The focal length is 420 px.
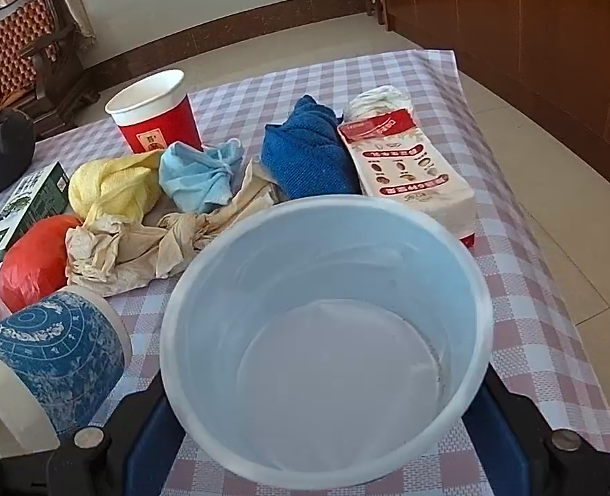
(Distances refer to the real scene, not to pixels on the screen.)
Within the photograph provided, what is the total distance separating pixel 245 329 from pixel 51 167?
1.123 ft

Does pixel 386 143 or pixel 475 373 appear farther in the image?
pixel 386 143

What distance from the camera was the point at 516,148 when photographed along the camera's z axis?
3.364ft

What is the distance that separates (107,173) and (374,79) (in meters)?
0.278

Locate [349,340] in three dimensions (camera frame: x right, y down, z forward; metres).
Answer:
(0.014, 0.029, 0.128)

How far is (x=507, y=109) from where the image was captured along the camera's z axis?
118.2cm

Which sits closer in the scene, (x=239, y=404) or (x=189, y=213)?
(x=239, y=404)

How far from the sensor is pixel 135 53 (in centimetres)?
232.6

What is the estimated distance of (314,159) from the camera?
24.1 centimetres

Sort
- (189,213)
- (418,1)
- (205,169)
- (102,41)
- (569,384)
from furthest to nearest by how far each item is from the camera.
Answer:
1. (102,41)
2. (418,1)
3. (205,169)
4. (189,213)
5. (569,384)

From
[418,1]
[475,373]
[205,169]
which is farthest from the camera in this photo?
[418,1]

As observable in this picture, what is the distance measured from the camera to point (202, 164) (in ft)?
0.941

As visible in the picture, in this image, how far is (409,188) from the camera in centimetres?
21.0

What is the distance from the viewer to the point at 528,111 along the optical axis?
3.617 ft

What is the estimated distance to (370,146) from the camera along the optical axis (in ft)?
0.811

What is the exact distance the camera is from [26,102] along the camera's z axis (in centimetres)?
169.6

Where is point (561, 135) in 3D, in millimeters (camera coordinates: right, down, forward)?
(712, -312, 983)

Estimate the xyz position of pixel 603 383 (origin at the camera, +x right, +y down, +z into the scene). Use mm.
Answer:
(482, 225, 532)

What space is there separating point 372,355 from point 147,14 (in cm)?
272.2

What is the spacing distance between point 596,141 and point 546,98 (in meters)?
0.220

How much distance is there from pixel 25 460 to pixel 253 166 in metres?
0.216

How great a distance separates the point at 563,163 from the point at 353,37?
4.891 feet
